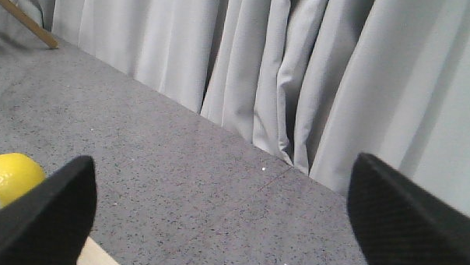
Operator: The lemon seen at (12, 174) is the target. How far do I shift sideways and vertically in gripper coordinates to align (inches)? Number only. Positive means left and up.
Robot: (+7.3, -4.9)
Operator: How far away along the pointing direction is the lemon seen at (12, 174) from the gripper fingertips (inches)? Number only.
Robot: 7.3
